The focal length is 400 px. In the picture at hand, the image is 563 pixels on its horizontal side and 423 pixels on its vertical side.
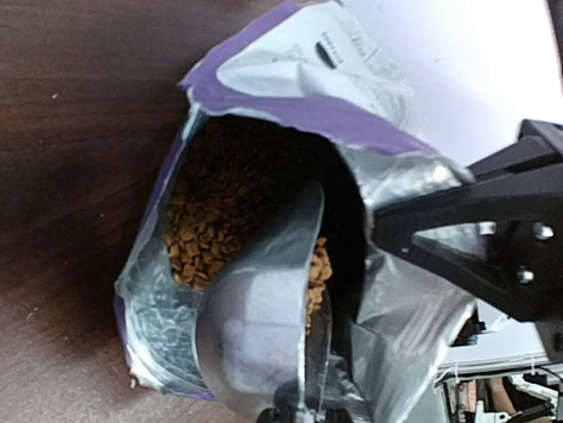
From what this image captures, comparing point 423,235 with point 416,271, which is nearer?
point 423,235

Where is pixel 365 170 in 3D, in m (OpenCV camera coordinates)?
(0.030, -0.015, 0.143)

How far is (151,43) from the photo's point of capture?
0.261 meters

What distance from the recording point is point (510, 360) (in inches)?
27.76

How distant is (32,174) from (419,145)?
0.576 feet

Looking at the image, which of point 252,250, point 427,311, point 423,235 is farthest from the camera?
point 427,311

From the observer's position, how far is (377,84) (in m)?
0.202

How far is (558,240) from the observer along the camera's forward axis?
0.119 m

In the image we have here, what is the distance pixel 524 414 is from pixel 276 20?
1.513 meters

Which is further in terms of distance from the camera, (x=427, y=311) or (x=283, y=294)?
(x=427, y=311)

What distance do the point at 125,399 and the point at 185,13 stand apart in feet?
0.951

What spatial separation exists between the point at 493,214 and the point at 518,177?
0.018 meters

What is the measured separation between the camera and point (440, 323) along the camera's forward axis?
6.47 inches

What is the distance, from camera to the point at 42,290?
0.540 feet

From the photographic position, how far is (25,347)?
150 mm

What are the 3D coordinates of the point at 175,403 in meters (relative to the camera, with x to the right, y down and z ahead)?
(-0.065, 0.115, 0.216)

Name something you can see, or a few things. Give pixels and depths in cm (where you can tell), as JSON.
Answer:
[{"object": "scoop", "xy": [253, 326], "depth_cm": 9.5}, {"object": "pet food", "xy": [226, 208]}]

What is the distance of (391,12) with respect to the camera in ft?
2.228
